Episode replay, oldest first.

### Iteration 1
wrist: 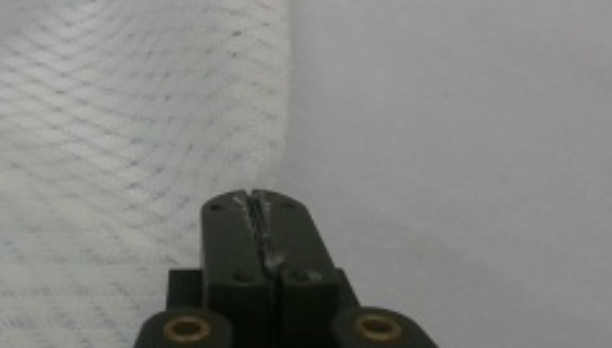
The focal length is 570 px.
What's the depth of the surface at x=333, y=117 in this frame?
153mm

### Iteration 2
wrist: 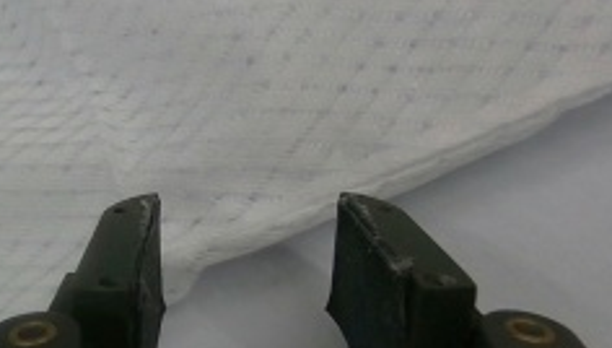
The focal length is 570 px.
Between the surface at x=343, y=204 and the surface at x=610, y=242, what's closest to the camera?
the surface at x=343, y=204
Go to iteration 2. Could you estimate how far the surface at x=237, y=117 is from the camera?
150mm
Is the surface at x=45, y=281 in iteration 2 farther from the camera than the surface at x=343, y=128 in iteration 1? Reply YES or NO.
NO

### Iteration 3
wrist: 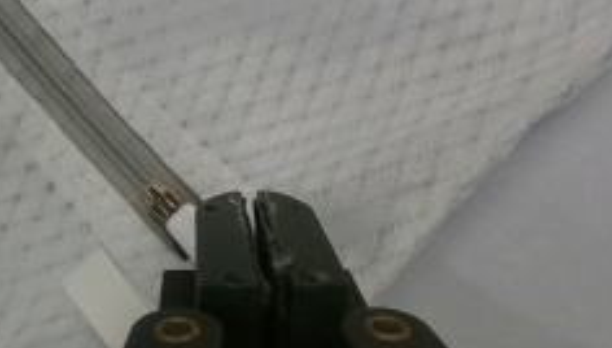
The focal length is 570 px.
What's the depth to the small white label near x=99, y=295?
103mm
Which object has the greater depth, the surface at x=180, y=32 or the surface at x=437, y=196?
the surface at x=180, y=32
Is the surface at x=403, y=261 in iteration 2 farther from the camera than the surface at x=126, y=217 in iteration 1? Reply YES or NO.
NO
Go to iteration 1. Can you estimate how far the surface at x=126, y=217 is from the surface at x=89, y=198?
12mm

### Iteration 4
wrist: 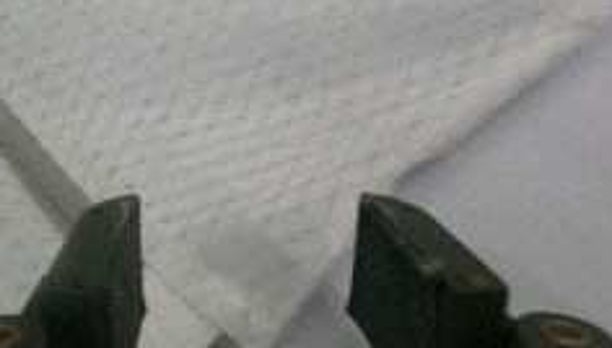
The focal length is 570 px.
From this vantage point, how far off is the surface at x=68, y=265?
71mm
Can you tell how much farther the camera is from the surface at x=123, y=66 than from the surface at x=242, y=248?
44mm
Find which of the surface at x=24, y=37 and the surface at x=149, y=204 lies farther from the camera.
the surface at x=24, y=37
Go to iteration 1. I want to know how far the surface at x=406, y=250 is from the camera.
136mm
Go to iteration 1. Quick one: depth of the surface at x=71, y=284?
111mm
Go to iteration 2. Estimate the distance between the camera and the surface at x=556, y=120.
143mm
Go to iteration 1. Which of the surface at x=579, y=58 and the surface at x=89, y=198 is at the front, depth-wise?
the surface at x=89, y=198
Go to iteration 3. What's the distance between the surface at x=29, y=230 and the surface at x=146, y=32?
58mm
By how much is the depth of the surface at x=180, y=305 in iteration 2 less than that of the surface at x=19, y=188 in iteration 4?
22mm
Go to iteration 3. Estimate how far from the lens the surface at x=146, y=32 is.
140mm
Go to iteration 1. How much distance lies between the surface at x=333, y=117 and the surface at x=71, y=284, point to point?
79mm
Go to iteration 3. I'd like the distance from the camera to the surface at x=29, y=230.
110mm
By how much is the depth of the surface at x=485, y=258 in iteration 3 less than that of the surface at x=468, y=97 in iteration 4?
35mm
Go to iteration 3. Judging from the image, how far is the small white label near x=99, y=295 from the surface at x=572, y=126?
109mm
